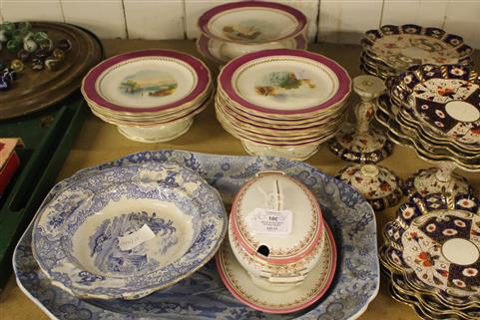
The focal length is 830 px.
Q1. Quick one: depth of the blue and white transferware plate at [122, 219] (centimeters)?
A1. 115.4

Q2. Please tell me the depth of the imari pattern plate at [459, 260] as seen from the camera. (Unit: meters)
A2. 1.080

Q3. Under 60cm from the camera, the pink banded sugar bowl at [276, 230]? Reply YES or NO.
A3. NO

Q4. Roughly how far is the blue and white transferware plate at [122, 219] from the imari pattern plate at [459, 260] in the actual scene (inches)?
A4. 18.2

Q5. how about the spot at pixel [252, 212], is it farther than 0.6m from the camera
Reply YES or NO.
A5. YES

